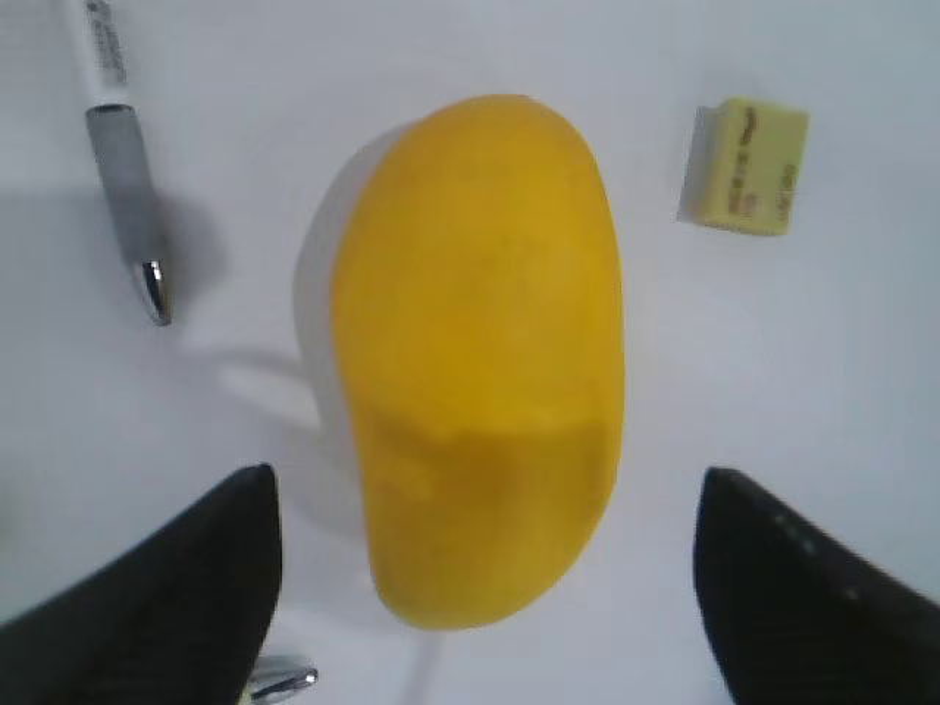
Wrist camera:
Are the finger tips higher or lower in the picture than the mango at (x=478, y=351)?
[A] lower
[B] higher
A

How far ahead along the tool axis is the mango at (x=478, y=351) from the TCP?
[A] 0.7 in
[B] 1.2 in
B

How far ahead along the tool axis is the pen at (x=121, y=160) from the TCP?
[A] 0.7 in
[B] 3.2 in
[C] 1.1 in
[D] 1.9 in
B

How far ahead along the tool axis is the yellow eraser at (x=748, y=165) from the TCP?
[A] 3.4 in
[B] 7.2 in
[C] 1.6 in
A

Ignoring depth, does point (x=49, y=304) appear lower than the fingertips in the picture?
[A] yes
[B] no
B

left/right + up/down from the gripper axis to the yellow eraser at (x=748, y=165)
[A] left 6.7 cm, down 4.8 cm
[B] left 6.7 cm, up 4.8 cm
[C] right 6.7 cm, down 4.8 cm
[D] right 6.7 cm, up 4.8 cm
D

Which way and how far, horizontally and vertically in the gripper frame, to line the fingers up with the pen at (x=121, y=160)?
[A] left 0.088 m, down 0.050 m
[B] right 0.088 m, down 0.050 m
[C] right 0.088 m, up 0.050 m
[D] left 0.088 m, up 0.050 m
D

